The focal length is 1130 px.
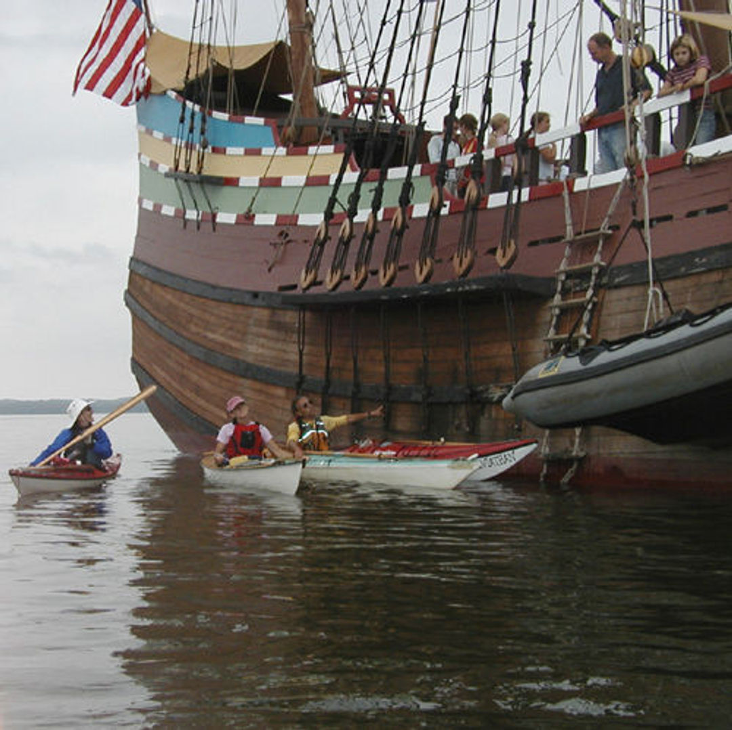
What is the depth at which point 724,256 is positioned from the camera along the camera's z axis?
11.1 meters

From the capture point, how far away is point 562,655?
4.82 meters

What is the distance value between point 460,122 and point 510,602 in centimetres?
1062

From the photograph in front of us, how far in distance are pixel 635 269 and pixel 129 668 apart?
8.60m

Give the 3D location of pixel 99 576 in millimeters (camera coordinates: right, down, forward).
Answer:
(-1629, 1297, 6902)

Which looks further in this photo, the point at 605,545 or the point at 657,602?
the point at 605,545

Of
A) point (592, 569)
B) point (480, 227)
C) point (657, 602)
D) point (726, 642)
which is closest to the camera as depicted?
point (726, 642)

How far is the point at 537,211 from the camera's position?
43.5 feet

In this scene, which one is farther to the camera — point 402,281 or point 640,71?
point 402,281

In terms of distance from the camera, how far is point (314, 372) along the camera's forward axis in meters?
15.8

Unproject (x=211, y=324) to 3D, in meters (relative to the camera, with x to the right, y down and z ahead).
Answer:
(-2.48, -0.66, 18.03)

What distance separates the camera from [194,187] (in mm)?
18594

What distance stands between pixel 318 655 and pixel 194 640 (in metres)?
0.66

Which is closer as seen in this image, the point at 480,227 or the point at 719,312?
the point at 719,312

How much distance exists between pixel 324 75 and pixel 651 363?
14461 millimetres

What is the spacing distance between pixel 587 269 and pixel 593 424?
235 centimetres

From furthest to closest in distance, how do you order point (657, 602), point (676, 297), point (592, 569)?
1. point (676, 297)
2. point (592, 569)
3. point (657, 602)

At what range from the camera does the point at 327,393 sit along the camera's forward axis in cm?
1553

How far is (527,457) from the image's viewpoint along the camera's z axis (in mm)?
13195

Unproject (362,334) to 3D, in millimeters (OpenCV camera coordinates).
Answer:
(-50, -405, 15117)

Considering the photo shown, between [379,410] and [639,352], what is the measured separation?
4964 mm

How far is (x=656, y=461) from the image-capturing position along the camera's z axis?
11.7m

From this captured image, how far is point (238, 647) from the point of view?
197 inches
